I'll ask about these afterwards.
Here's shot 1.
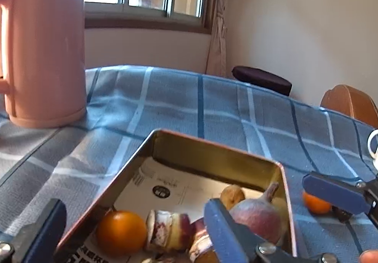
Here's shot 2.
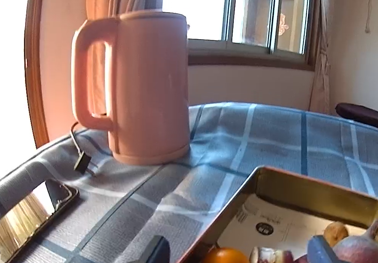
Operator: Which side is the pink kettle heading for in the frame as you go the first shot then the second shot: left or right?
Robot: right
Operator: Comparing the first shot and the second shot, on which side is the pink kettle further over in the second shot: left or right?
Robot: right
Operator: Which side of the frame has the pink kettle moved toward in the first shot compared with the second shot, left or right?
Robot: left
